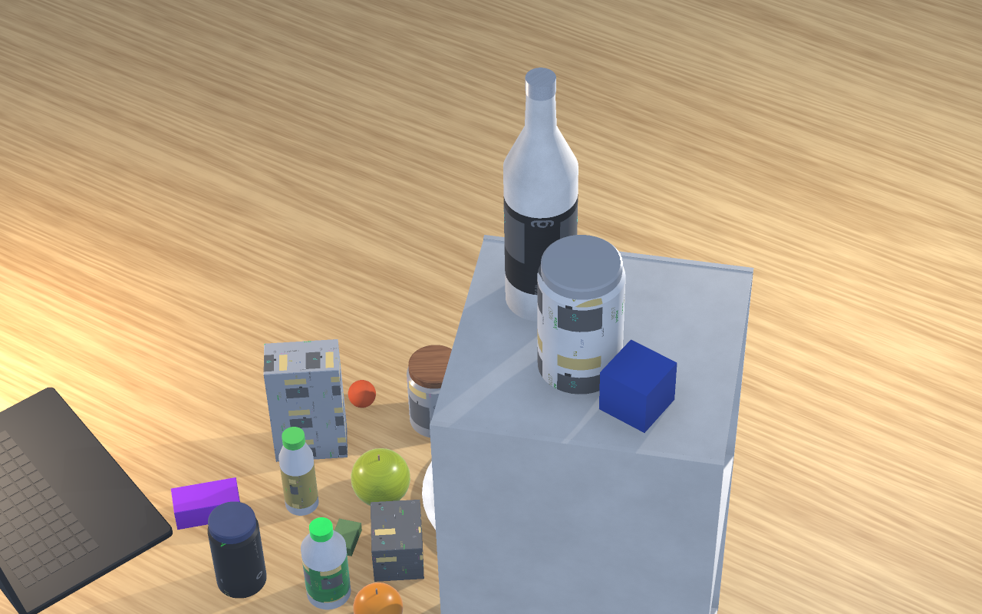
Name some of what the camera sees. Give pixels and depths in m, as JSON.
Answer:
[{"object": "bottle", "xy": [298, 473], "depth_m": 2.711}]

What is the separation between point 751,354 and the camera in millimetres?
2969

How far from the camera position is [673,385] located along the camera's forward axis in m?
2.063

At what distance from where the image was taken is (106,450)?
2847 millimetres

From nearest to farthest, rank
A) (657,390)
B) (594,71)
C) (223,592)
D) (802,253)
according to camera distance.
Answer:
(657,390) → (223,592) → (802,253) → (594,71)

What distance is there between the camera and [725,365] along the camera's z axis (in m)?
2.114

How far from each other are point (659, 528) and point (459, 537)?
0.223m

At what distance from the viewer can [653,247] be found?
10.270 feet

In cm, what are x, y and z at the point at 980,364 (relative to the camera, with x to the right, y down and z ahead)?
(70.7, 8.4, 294.7)

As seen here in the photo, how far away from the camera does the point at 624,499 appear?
2.086 metres

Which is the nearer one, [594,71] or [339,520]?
[339,520]

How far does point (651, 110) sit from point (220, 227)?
2.420ft

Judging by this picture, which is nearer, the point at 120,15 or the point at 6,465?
the point at 6,465

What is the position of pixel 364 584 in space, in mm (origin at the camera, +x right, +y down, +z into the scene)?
(-167, 366, 2691)

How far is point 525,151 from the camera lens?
6.628ft

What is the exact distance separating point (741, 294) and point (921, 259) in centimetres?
99.6

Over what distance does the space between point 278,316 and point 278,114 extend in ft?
1.532

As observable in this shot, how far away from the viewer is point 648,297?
7.170 ft
